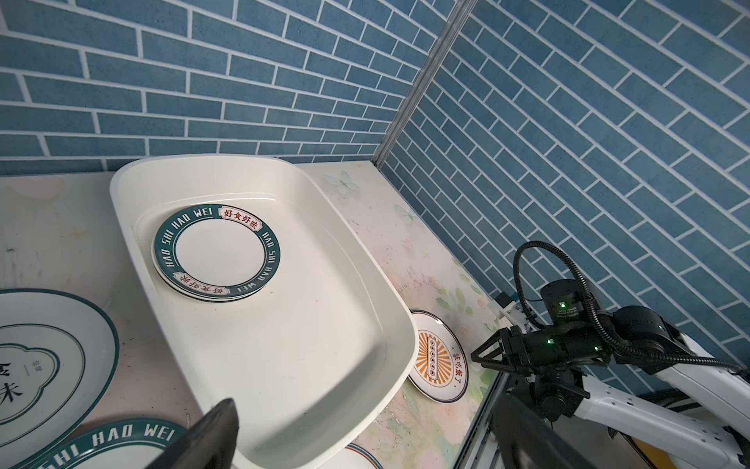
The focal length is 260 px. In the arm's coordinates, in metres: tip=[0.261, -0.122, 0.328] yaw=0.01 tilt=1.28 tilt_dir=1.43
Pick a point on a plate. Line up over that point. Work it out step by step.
Plate: pixel (58, 336)
Going straight down, the gripper lands: below the picture
Offset right in the picture ~ -0.232 m
Offset up in the picture ~ 0.122 m
Picture right, in the arm's axes = (cos(yaw), sin(yaw)) = (cos(0.01), sin(0.01)) = (1.000, 0.010)
Picture up, in the arm's axes = (-sin(yaw), cos(yaw)) = (-0.010, 1.000)
Move = offset right * picture right + offset up * picture up = -0.232 * (1.000, 0.010) + 0.122 * (-0.010, 1.000) = (-0.233, 0.120) m
Goal = tip + move = (0.261, -0.122) + (-0.233, 0.120) = (0.028, -0.002) m
Distance to move = sqrt((-0.233)**2 + 0.120**2) = 0.262 m
Lined up to begin with (within 0.02 m)? 0.262 >= 0.02, so no
